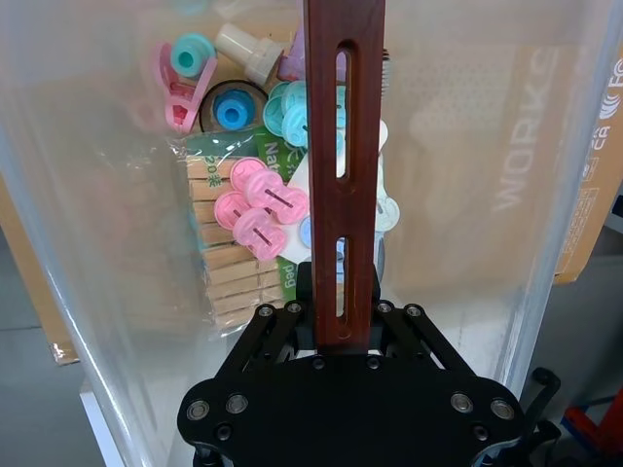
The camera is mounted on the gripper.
In camera coordinates, the spot at (532,413) has a depth of 144.4 centimetres.
In camera coordinates, the spot at (231,451) has a depth of 9.7 centimetres.
In camera coordinates, the spot at (36,435) has a depth of 104.2 centimetres.
